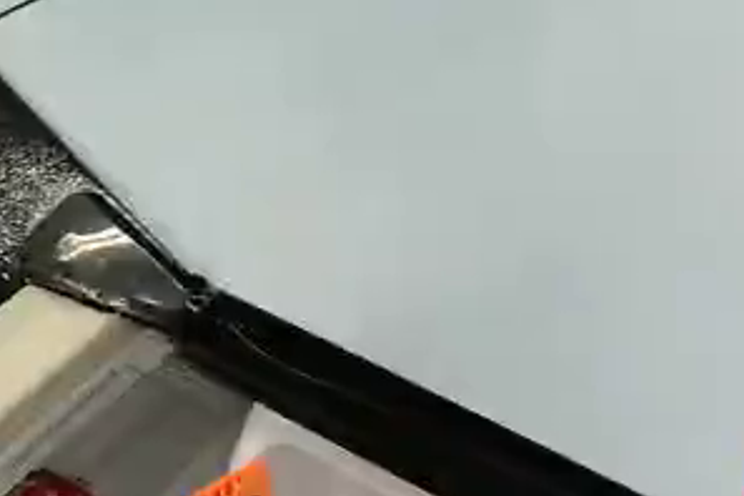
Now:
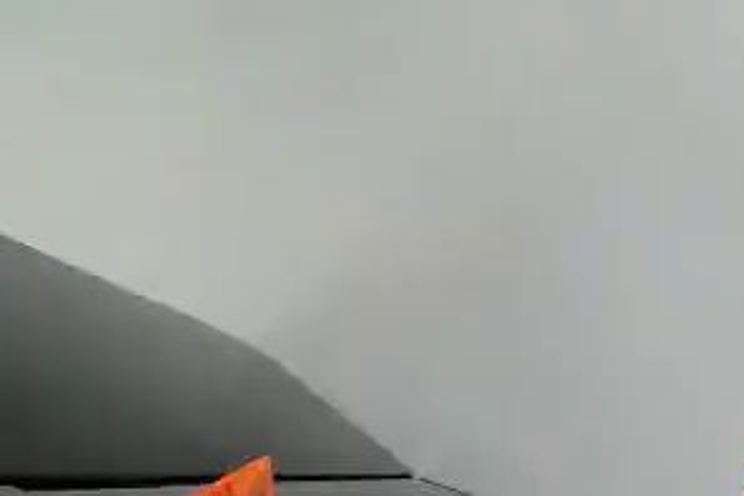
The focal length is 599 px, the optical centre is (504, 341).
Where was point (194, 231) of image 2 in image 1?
[262, 244]
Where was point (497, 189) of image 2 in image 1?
[544, 238]
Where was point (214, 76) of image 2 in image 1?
[301, 115]
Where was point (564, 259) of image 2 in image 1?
[600, 306]
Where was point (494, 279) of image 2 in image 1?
[533, 316]
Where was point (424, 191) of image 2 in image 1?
[477, 233]
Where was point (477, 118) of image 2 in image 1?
[532, 177]
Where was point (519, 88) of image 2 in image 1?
[572, 156]
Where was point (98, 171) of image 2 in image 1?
[184, 183]
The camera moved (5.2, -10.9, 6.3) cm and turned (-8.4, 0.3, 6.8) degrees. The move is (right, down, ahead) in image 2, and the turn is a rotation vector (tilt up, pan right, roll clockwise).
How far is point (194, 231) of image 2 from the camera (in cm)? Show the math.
In image 1: (262, 244)
Lens distortion: small
Without the rotation = (262, 244) rotated by (8.4, -0.3, -6.8) degrees = (235, 182)
Parallax in y = 182 - 231 = -49 px
Pixels from centre = 182 - 341 = -159 px
Depth = (focal length * move down - pixels from centre * move ahead) / parallax = (599 * (-10.9) - (-159) * 6.3) / (-49) = (-6529.1 - (-1001.7)) / (-49) = -5527.4 / (-49) = 112.8 cm
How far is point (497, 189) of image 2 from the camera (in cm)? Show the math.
In image 1: (544, 238)
Lens distortion: small
Without the rotation = (544, 238) rotated by (8.4, -0.3, -6.8) degrees = (524, 141)
Parallax in y = 141 - 189 = -48 px
Pixels from centre = 141 - 341 = -200 px
Depth = (focal length * move down - pixels from centre * move ahead) / parallax = (599 * (-10.9) - (-200) * 6.3) / (-48) = (-6529.1 - (-1260)) / (-48) = -5269.1 / (-48) = 109.8 cm
